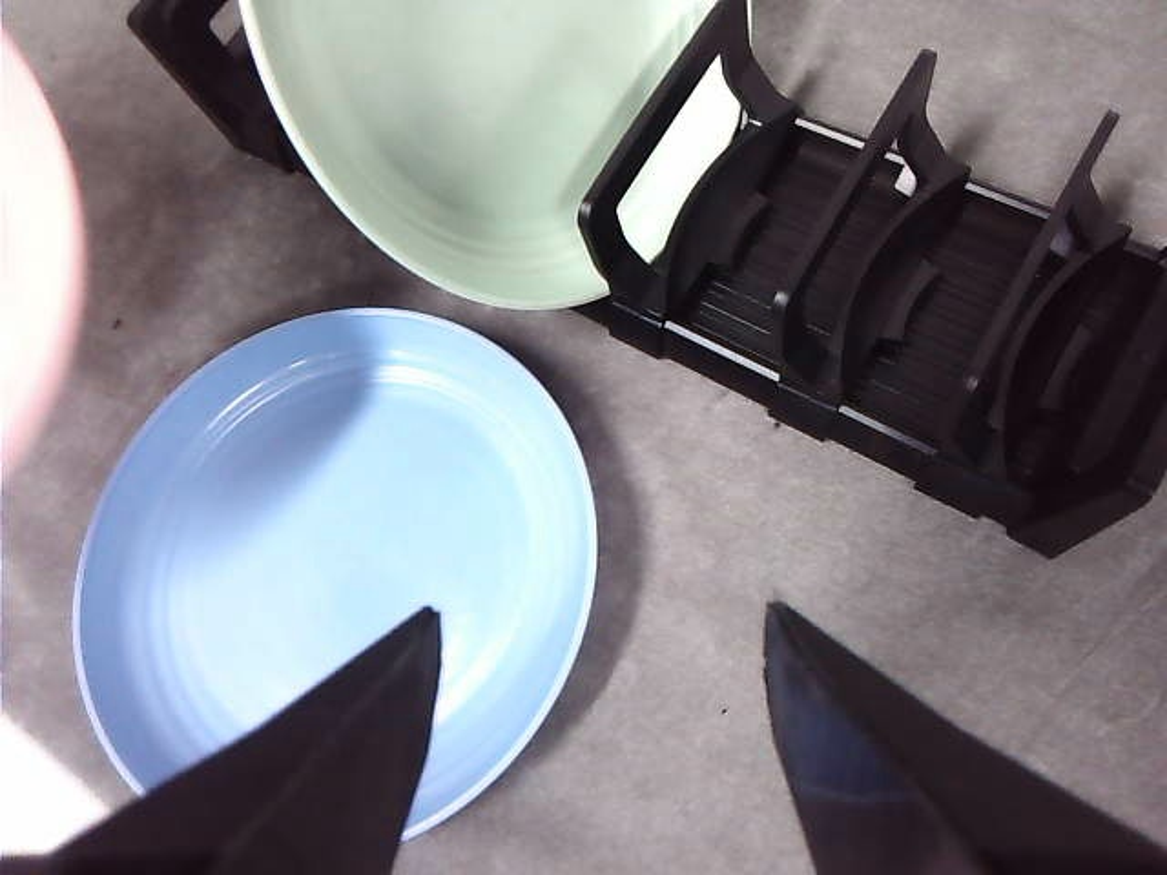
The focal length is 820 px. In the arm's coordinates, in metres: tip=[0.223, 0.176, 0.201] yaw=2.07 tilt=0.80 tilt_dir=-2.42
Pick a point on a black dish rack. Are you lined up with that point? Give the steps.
Black dish rack: pixel (938, 323)
Spot straight below the gripper: (712, 719)
Error right in the picture ≈ 0.092 m
Error up in the picture ≈ 0.140 m
Picture right, in the arm's axes = (cos(yaw), sin(yaw)) = (cos(2.07), sin(2.07)) = (-0.479, 0.878)
Picture up, in the arm's axes = (-sin(yaw), cos(yaw)) = (-0.878, -0.479)
Move = error right · picture right + error up · picture up = 0.092 · (-0.479, 0.878) + 0.140 · (-0.878, -0.479) = (-0.167, 0.014) m
Target = tip + move = (0.223, 0.176) + (-0.167, 0.014) = (0.056, 0.190) m
Length of the move = √((-0.167)² + 0.014²) = 0.168 m
Lined up (within 0.02 m)? 0.168 ≥ 0.02, so no
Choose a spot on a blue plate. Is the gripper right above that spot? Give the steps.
Blue plate: pixel (361, 465)
Spot straight below the gripper: (712, 719)
Error right in the picture ≈ -0.133 m
Error up in the picture ≈ 0.096 m
Picture right, in the arm's axes = (cos(yaw), sin(yaw)) = (cos(2.07), sin(2.07)) = (-0.479, 0.878)
Picture up, in the arm's axes = (-sin(yaw), cos(yaw)) = (-0.878, -0.479)
Move = error right · picture right + error up · picture up = -0.133 · (-0.479, 0.878) + 0.096 · (-0.878, -0.479) = (-0.021, -0.163) m
Target = tip + move = (0.223, 0.176) + (-0.021, -0.163) = (0.202, 0.013) m
Length of the move = √((-0.021)² + (-0.163)²) = 0.164 m
Lined up (within 0.02 m)? 0.164 ≥ 0.02, so no
